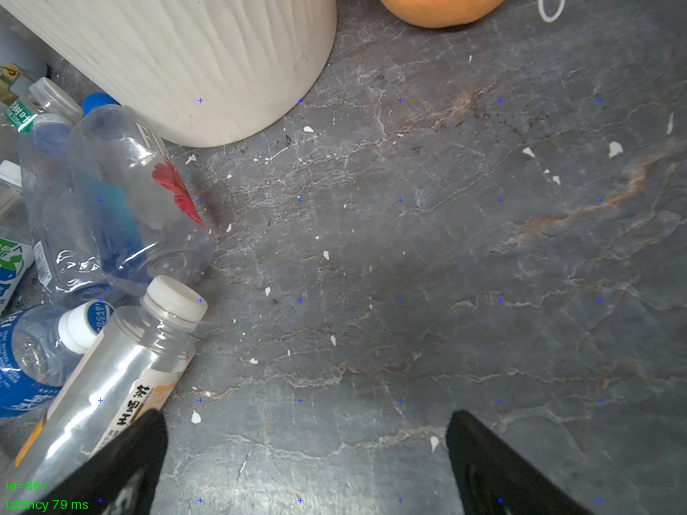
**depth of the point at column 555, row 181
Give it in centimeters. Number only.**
20.6

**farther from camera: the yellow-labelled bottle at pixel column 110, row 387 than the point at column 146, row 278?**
no

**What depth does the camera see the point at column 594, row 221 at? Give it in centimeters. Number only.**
19.7

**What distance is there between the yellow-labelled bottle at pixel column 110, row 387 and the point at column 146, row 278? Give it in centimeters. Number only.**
6.3

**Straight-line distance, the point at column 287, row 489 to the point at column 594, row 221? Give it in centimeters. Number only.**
24.5

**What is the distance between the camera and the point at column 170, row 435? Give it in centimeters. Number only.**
19.1

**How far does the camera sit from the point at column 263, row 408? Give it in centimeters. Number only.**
19.0

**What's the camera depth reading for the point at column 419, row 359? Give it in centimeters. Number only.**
18.8

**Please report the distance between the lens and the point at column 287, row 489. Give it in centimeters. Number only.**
17.6

